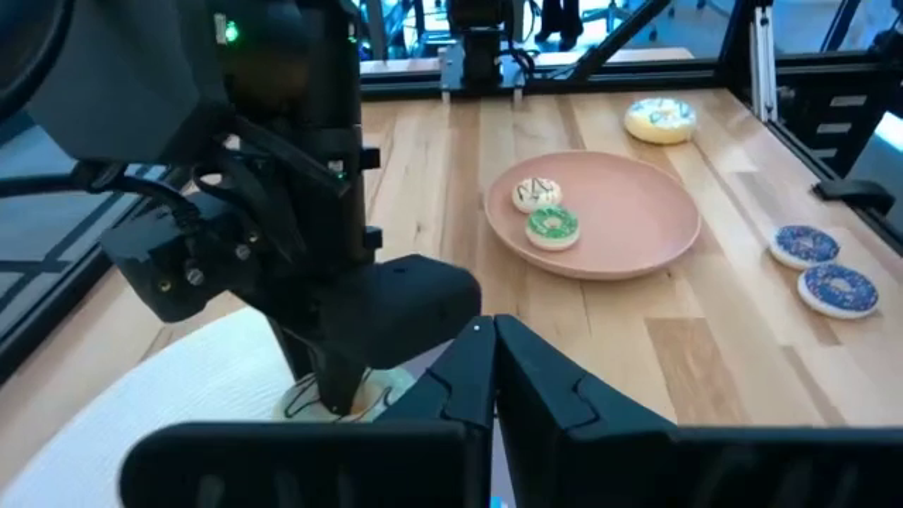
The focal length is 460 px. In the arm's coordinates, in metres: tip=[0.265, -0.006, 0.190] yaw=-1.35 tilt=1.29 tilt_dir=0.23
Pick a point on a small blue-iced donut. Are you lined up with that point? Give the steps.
Small blue-iced donut: pixel (838, 291)
Spot straight below the gripper: below the image
Error right in the image ≈ 0.274 m
Error up in the image ≈ 0.187 m
Image right, in the arm's axes = (cos(yaw), sin(yaw)) = (cos(-1.35), sin(-1.35)) = (0.219, -0.976)
Image up, in the arm's axes = (-sin(yaw), cos(yaw)) = (0.976, 0.219)
Move = error right × image right + error up × image up = 0.274 × (0.219, -0.976) + 0.187 × (0.976, 0.219) = (0.243, -0.226) m
New position = tip + move = (0.265, -0.006) + (0.243, -0.226) = (0.508, -0.232) m
Length of the move = √(0.243² + (-0.226)²) = 0.332 m
Lined up (within 0.02 m)? 0.332 ≥ 0.02, so no
